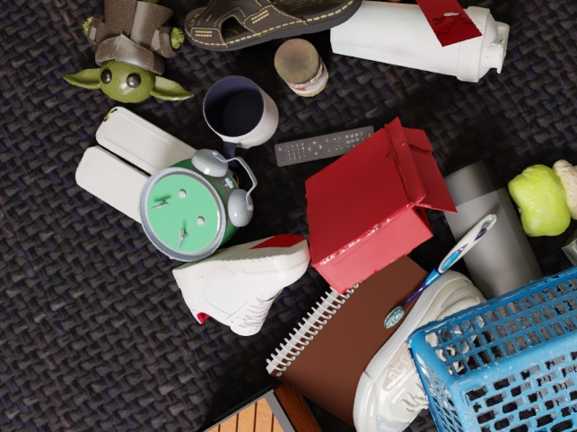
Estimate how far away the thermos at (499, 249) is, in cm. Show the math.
Opposite edges: (461, 168), (513, 290)
True size parallel to the image plane ~ 16.4 cm
Size in the image = sqrt((513 - 461)**2 + (290 - 168)**2) = 133 px
Focal length ~ 820 px
Distance = focal length * true size / size in the image = 820 * 16.4 / 133 = 101.1 cm
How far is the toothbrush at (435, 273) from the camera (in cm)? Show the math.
Opposite edges: (494, 214), (384, 327)
True size parallel to the image plane ~ 18.7 cm
Size in the image = sqrt((494 - 384)**2 + (327 - 214)**2) = 158 px
Distance = focal length * true size / size in the image = 820 * 18.7 / 158 = 97.1 cm
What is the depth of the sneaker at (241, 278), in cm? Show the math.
Opposite edges: (185, 303), (310, 255)
True size parallel to the image plane ~ 16.3 cm
Size in the image = sqrt((310 - 185)**2 + (303 - 255)**2) = 134 px
Distance = focal length * true size / size in the image = 820 * 16.3 / 134 = 99.7 cm
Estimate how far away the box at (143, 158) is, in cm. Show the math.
Opposite edges: (111, 109), (190, 158)
True size parallel to the image plane ~ 12.6 cm
Size in the image = sqrt((190 - 111)**2 + (158 - 109)**2) = 93 px
Distance = focal length * true size / size in the image = 820 * 12.6 / 93 = 111.1 cm
